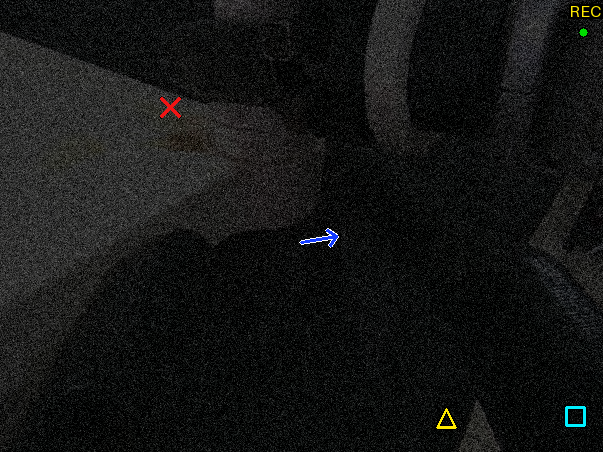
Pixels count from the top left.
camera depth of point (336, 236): 210 mm
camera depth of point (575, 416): 58 mm
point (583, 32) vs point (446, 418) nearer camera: Point (583, 32)
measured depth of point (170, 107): 226 mm
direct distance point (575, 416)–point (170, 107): 211 mm
